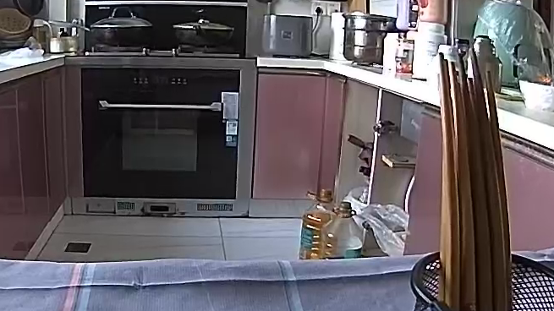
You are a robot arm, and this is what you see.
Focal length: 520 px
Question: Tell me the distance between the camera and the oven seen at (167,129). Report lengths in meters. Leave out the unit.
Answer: 2.49

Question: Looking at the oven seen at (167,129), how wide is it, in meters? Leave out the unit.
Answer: 0.83

